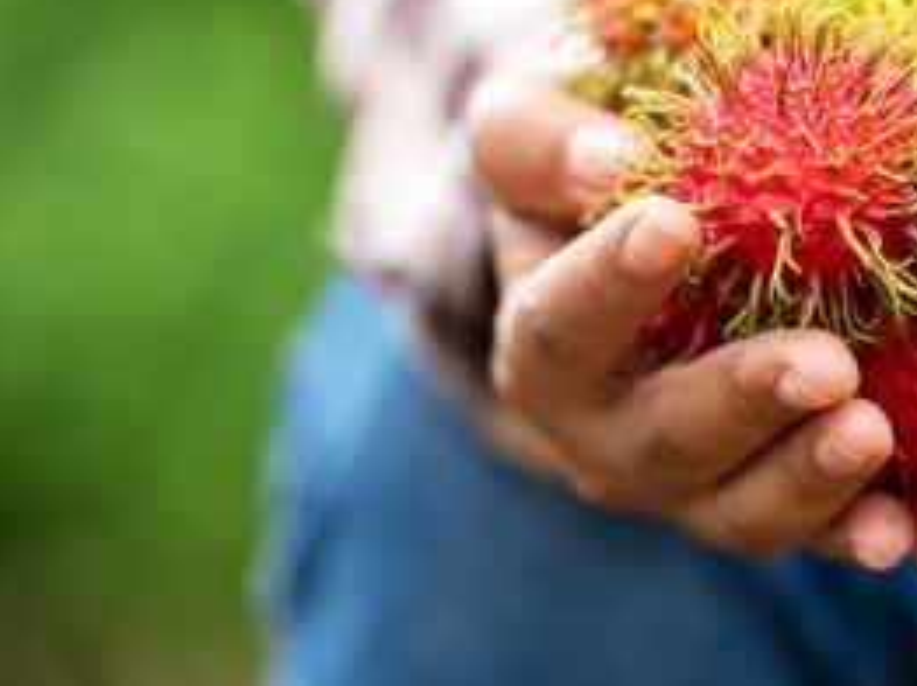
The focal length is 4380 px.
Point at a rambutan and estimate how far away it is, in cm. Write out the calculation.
Location: (810, 166)
Edges: (719, 22), (904, 316)
Apparent size = sqrt((904 - 719)^2 + (316 - 22)^2) = 347 px
Actual size ≈ 6.4 cm
Depth = focal length * actual size / apparent size = 4380 * 6.4 / 347 = 80.8 cm
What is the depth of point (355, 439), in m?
1.050
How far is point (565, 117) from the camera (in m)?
0.884
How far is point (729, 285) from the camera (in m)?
0.824
